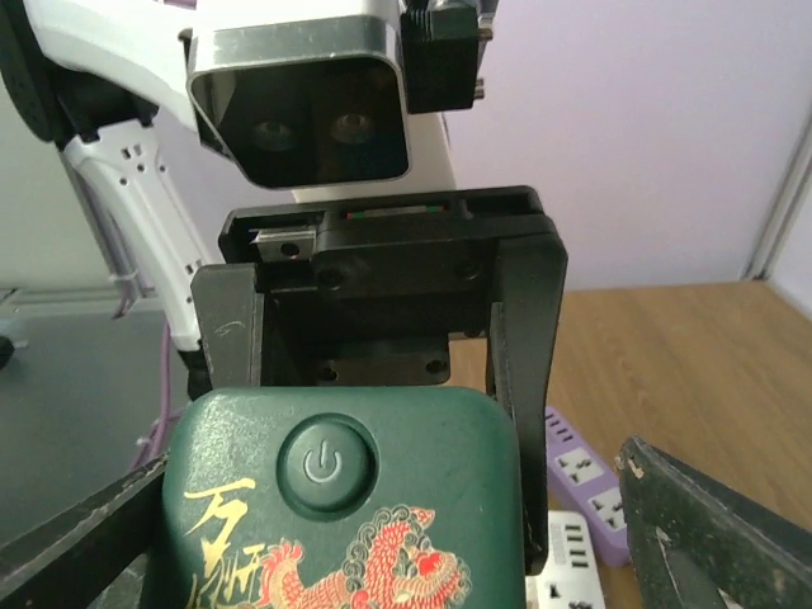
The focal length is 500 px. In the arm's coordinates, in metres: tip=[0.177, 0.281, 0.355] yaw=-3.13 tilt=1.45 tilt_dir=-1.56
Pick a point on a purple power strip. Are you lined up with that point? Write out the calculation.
Purple power strip: pixel (581, 481)
Where the gripper would land if lowered vertically: (410, 477)
Error right in the picture ≈ 0.157 m
Error up in the picture ≈ 0.229 m
Picture right, in the arm's axes = (cos(yaw), sin(yaw)) = (cos(-3.13), sin(-3.13)) = (-1.000, -0.012)
Picture up, in the arm's axes = (-sin(yaw), cos(yaw)) = (0.012, -1.000)
Move = error right × picture right + error up × picture up = 0.157 × (-1.000, -0.012) + 0.229 × (0.012, -1.000) = (-0.154, -0.231) m
Target = tip + move = (0.177, 0.281) + (-0.154, -0.231) = (0.023, 0.050) m
Length of the move = √((-0.154)² + (-0.231)²) = 0.278 m
Lined up (within 0.02 m)? 0.278 ≥ 0.02, so no
